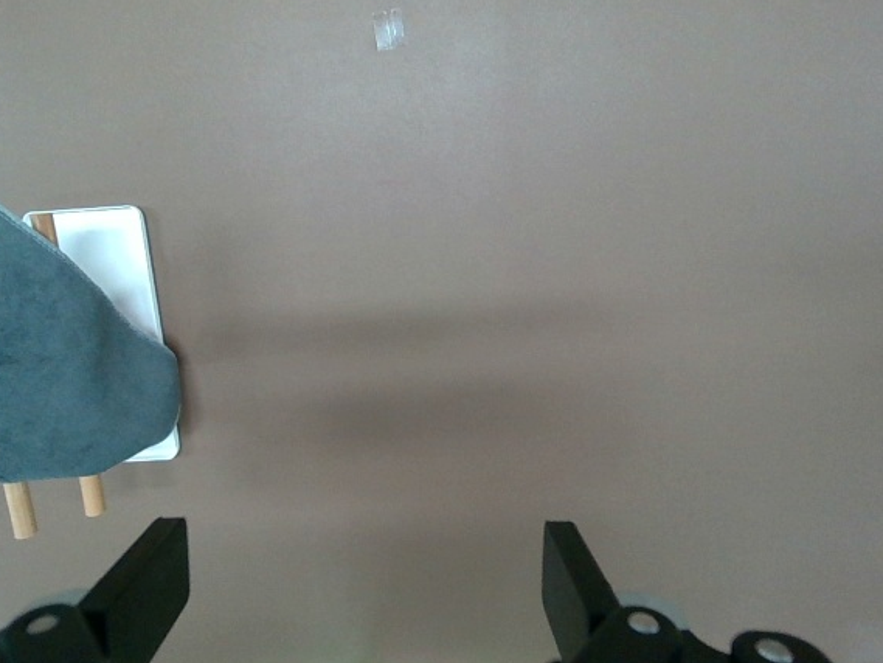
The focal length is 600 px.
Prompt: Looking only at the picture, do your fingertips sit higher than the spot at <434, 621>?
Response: yep

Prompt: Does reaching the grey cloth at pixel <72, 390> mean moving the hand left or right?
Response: left

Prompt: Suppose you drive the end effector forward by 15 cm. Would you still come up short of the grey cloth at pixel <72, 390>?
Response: yep

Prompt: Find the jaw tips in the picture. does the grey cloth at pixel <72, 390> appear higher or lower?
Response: higher

